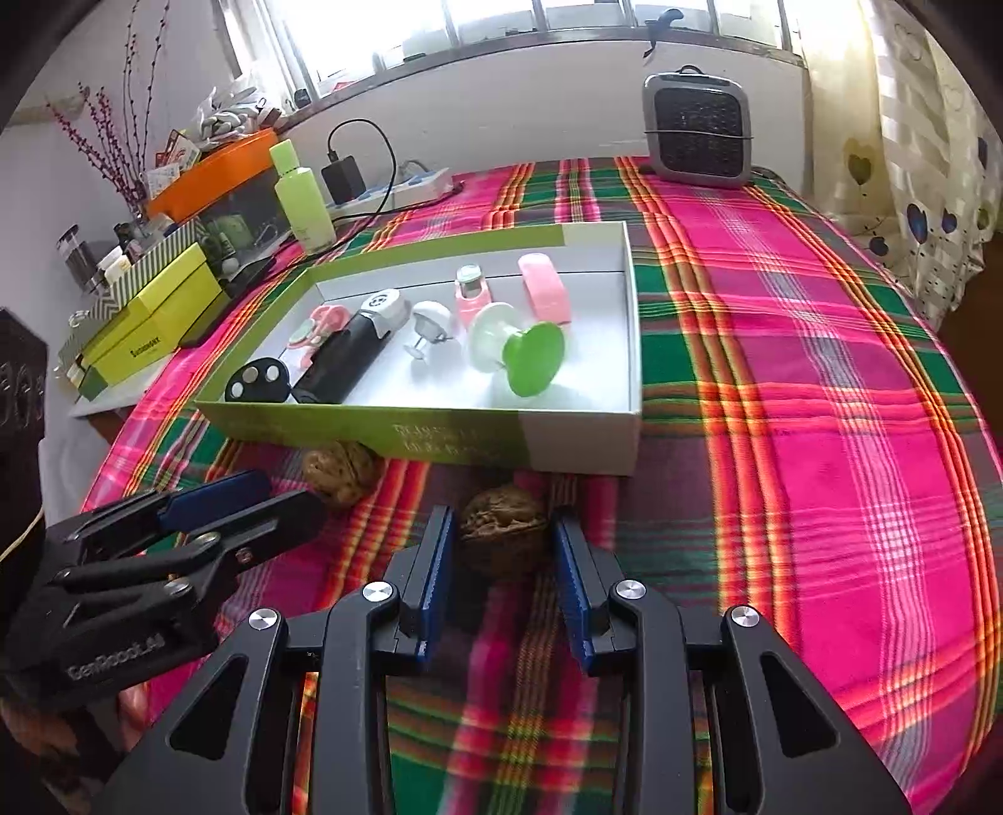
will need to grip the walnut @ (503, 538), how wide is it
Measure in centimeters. It's about 2.6 centimeters across.
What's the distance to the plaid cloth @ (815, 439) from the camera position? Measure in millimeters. It's 121 millimeters away.
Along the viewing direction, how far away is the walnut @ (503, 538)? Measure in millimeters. Looks like 108 millimeters.
